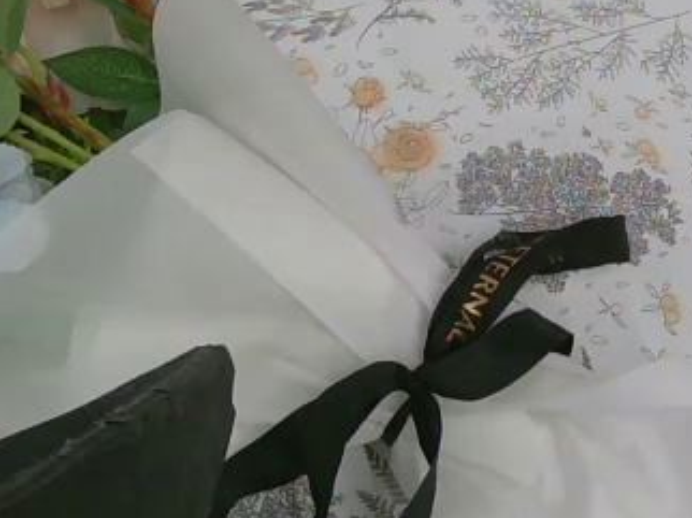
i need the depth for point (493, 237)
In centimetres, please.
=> Maybe 40.2 centimetres.
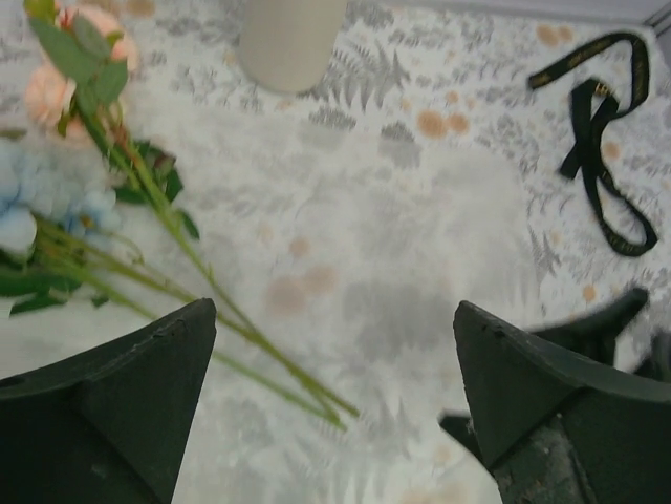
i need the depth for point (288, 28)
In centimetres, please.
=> Maybe 37.2 centimetres.
